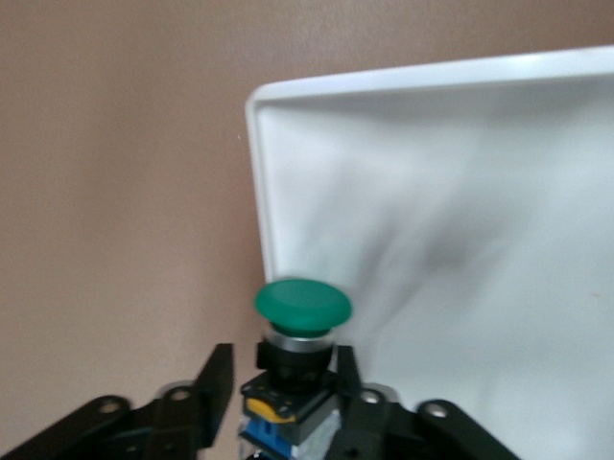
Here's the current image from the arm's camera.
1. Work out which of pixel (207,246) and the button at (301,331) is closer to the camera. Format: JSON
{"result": "button at (301,331)"}
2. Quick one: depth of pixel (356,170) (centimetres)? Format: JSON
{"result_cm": 19.8}
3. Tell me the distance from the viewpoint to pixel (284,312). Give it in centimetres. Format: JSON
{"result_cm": 14.5}
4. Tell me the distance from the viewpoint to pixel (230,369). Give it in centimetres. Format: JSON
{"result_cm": 15.9}
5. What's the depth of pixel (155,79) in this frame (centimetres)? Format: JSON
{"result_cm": 21.6}
